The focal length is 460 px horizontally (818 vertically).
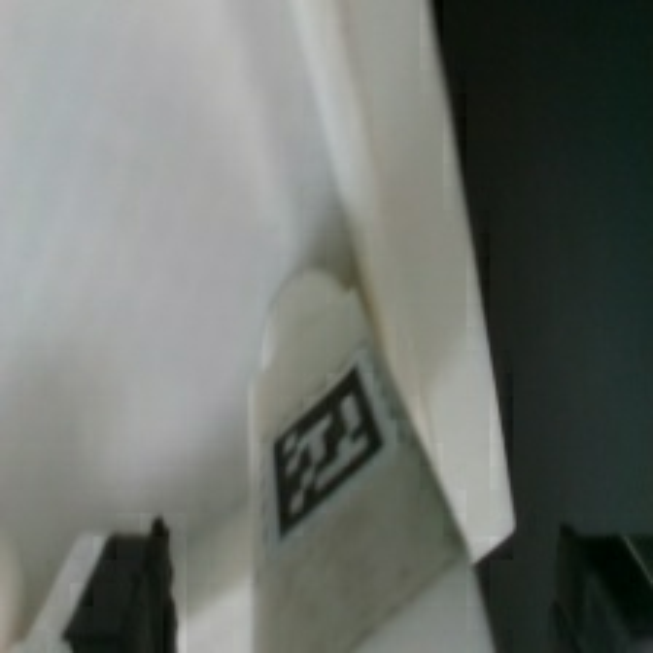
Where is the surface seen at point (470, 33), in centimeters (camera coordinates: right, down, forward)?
(4.3, -5.0, 14.4)

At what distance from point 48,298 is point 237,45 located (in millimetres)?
69

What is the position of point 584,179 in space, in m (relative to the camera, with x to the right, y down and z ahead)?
(0.087, -0.027, 0.158)

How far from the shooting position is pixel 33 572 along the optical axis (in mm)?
148

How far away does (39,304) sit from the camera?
13.4 centimetres

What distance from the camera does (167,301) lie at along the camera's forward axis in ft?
0.459

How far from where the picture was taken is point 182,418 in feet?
0.483

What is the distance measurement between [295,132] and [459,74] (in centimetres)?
5.3

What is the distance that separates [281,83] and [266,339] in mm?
44

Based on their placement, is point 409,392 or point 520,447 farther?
point 520,447

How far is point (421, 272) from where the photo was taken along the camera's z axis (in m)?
0.125

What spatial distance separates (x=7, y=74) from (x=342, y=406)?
0.104 meters

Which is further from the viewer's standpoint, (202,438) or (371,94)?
(202,438)

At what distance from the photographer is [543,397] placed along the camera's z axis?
171 millimetres

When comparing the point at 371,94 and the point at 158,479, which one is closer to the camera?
the point at 371,94

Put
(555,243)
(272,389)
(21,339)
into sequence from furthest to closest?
1. (555,243)
2. (21,339)
3. (272,389)

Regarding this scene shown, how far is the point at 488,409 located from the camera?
13.6 cm

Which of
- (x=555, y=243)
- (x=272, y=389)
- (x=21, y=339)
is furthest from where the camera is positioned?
(x=555, y=243)

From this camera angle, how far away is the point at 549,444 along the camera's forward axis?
0.174 metres

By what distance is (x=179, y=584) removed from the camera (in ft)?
0.474

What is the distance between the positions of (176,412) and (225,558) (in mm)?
30

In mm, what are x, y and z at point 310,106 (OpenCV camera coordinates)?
(-6, -36, 137)

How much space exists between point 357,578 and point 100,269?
103 mm
